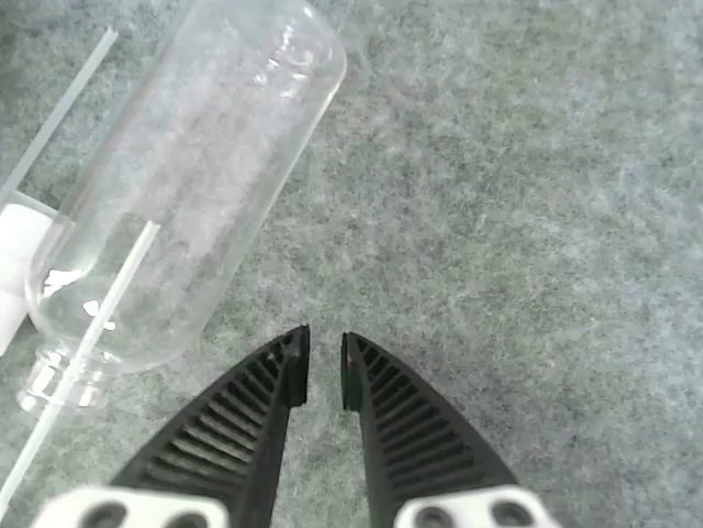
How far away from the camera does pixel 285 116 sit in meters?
0.168

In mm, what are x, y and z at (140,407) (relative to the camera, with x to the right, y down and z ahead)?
(-70, 45, 156)

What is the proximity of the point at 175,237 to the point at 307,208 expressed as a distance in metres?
0.043

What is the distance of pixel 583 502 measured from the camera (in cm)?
15.5

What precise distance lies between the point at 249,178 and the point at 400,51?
7.1 cm

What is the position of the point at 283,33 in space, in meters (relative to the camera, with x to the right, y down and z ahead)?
(-0.027, -0.080, 0.171)

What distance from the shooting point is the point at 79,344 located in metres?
0.155

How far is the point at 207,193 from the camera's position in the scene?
0.531 feet

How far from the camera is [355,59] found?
6.90 inches

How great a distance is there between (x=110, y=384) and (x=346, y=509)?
8.4 centimetres

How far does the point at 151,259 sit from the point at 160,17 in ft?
0.288

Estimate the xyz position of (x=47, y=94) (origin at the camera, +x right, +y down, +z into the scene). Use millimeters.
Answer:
(-109, -59, 171)

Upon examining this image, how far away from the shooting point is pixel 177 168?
16.3 cm

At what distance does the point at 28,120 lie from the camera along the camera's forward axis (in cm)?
17.0

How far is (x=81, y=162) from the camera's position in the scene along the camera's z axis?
6.57 inches

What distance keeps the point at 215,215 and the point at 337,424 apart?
78 millimetres

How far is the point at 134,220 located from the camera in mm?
160

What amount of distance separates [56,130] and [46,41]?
34 millimetres
